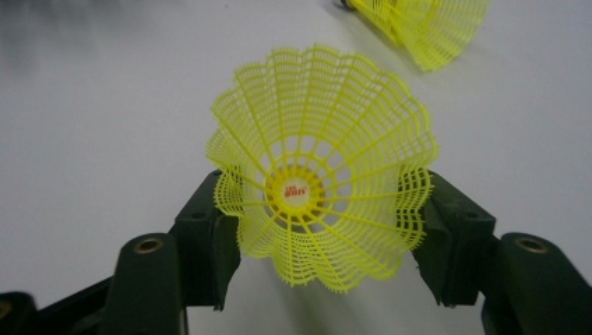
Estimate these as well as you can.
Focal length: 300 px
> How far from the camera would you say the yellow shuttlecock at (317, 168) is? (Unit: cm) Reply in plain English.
Around 15.0 centimeters.
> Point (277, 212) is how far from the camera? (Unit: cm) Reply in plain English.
13.1 centimeters or so.
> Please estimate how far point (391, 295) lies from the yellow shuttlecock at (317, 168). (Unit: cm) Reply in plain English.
~6.5 centimeters
